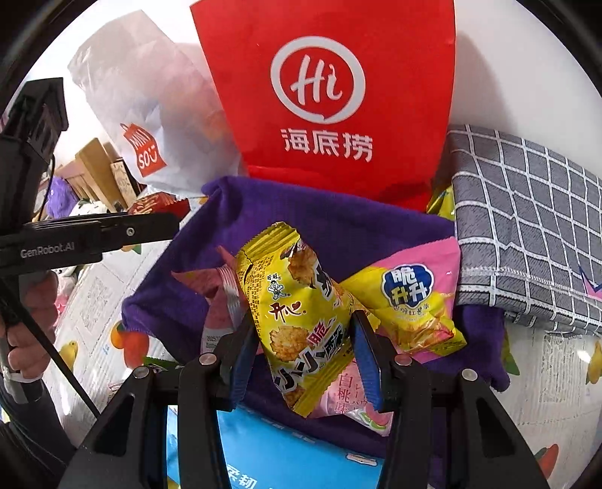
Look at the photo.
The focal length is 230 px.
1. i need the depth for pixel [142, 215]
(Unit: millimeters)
116
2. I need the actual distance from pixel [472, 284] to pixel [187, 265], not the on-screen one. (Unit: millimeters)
283
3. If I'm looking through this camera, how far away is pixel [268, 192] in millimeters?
270
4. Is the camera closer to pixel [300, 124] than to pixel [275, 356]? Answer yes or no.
no
